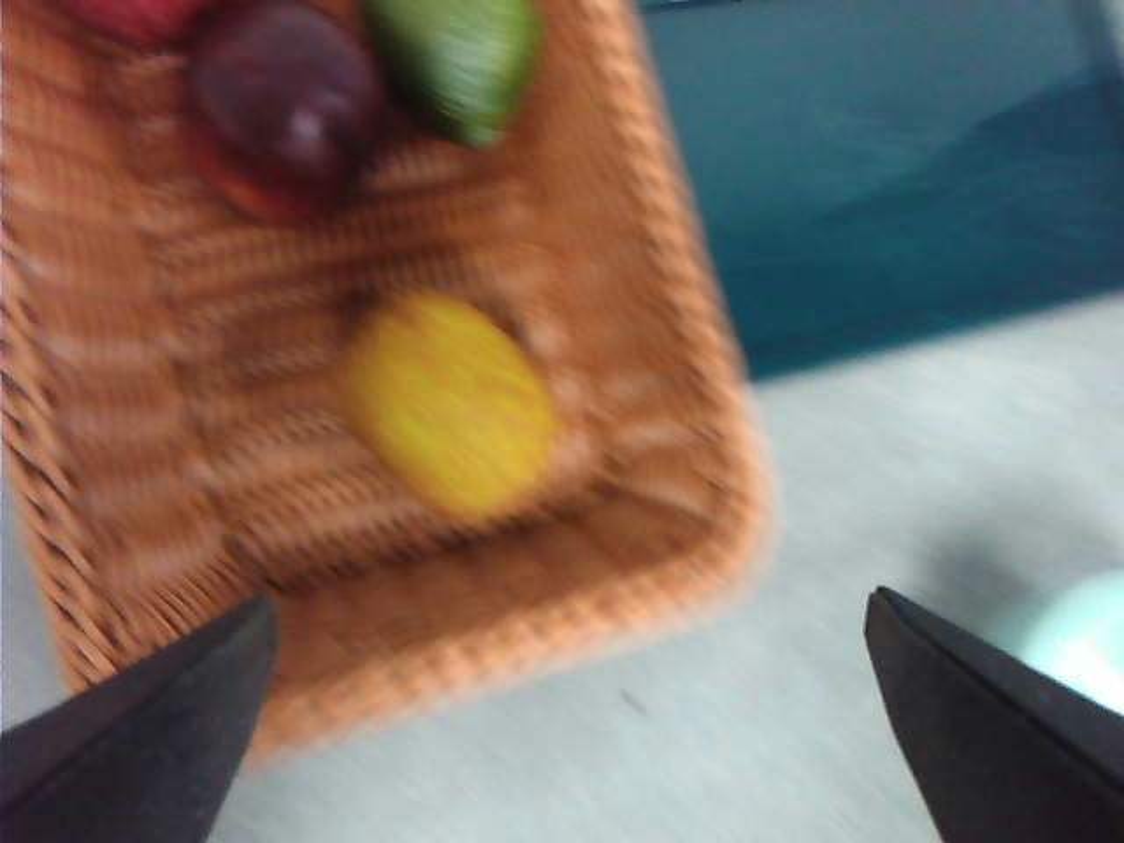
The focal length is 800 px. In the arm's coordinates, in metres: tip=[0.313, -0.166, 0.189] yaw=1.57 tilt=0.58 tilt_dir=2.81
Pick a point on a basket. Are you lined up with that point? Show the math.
Basket: pixel (566, 606)
Where the gripper would land: (499, 597)
Offset right in the picture ≈ 0.018 m
Offset up in the picture ≈ -0.003 m
Picture right, in the arm's axes = (cos(yaw), sin(yaw)) = (cos(1.57), sin(1.57)) = (0.001, 1.000)
Picture up, in the arm's axes = (-sin(yaw), cos(yaw)) = (-1.000, 0.001)
Move = offset right × picture right + offset up × picture up = 0.018 × (0.001, 1.000) + (-0.003) × (-1.000, 0.001) = (0.003, 0.018) m
Goal = tip + move = (0.313, -0.166) + (0.003, 0.018) = (0.316, -0.148) m
Distance to move = √(0.003² + 0.018²) = 0.018 m
Lined up (within 0.02 m)? 0.018 < 0.02, so yes
